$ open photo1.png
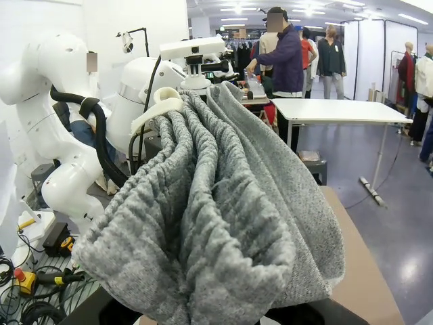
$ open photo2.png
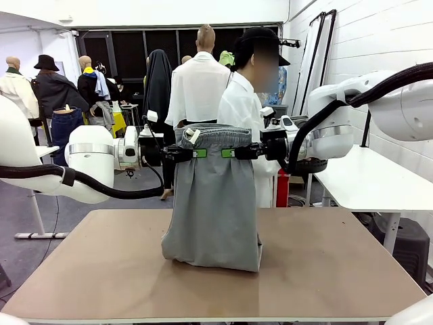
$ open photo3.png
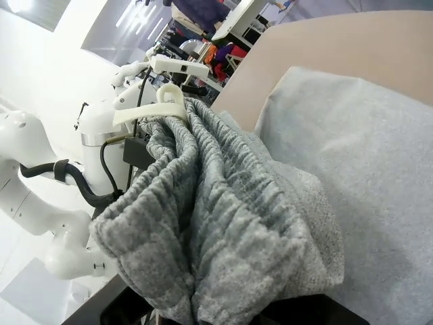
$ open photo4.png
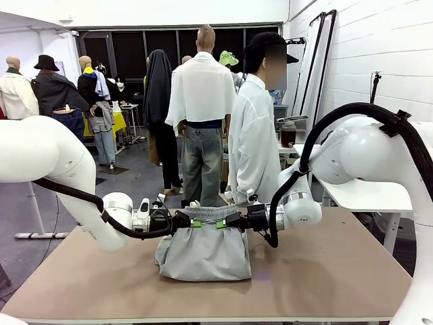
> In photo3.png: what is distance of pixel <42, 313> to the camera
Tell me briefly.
Pixel <42, 313> sits about 0.6 m away.
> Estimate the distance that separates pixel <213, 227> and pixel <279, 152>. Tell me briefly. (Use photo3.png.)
Roughly 0.2 m.
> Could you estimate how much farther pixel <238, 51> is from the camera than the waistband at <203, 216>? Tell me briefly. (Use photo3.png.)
2.9 m, approximately.
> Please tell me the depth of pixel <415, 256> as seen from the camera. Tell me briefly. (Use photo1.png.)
Somewhere near 1.4 m.
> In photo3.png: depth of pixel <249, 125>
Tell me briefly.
0.4 m from the camera.
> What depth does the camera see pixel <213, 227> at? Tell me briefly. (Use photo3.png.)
0.1 m or so.
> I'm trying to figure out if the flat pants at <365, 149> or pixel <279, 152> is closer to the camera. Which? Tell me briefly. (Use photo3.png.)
The flat pants at <365, 149> is closer.
